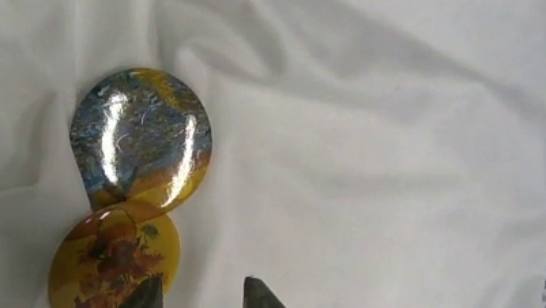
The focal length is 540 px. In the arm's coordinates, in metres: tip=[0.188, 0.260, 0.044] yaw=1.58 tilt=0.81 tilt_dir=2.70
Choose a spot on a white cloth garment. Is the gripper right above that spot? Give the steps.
White cloth garment: at (383, 45)
Where the gripper would land: (172, 271)
Error right in the picture ≈ 0.083 m
Error up in the picture ≈ 0.075 m
Picture right, in the arm's axes = (cos(yaw), sin(yaw)) = (cos(1.58), sin(1.58)) = (-0.009, 1.000)
Picture up, in the arm's axes = (-sin(yaw), cos(yaw)) = (-1.000, -0.009)
Move = error right × picture right + error up × picture up = 0.083 × (-0.009, 1.000) + 0.075 × (-1.000, -0.009) = (-0.076, 0.082) m
New position = tip + move = (0.188, 0.260) + (-0.076, 0.082) = (0.112, 0.342) m
Length of the move = √((-0.076)² + 0.082²) = 0.112 m
Lined up (within 0.02 m)? 0.112 ≥ 0.02, so no
